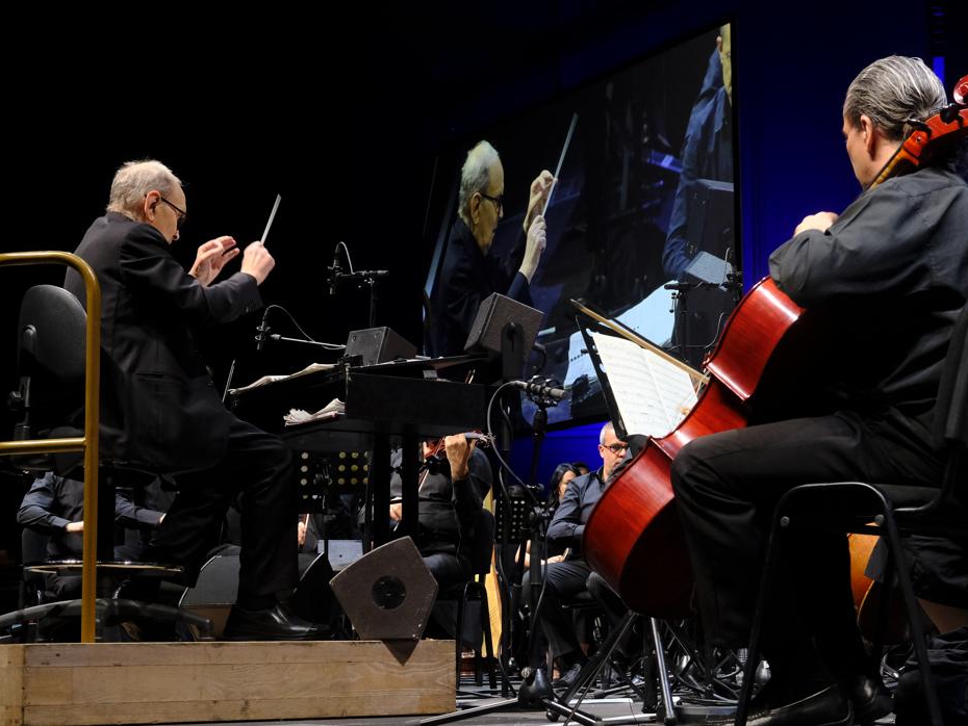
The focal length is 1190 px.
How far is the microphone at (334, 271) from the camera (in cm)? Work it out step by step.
Opposite edges: (337, 244), (334, 294)
True size parallel to the image plane ≈ 26.7 cm
Size in pixels = √((337 − 334)² + (294 − 244)²) = 50 px
Depth = focal length × true size ÷ size in pixels = 1190 × 26.7 ÷ 50 = 635.5 cm
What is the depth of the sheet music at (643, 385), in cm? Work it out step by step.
Opposite edges: (592, 333), (673, 431)
True size parallel to the image plane ≈ 36.1 cm
Size in pixels = √((673 − 592)² + (431 − 333)²) = 127 px
Depth = focal length × true size ÷ size in pixels = 1190 × 36.1 ÷ 127 = 338.3 cm
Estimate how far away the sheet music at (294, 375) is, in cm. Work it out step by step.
Opposite edges: (229, 392), (337, 364)
True size parallel to the image plane ≈ 39.0 cm
Size in pixels = √((337 − 229)² + (392 − 364)²) = 112 px
Depth = focal length × true size ÷ size in pixels = 1190 × 39.0 ÷ 112 = 414.4 cm
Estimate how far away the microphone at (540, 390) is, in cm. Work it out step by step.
Opposite edges: (507, 382), (567, 395)
True size parallel to the image plane ≈ 21.1 cm
Size in pixels = √((567 − 507)² + (395 − 382)²) = 61 px
Depth = focal length × true size ÷ size in pixels = 1190 × 21.1 ÷ 61 = 411.6 cm
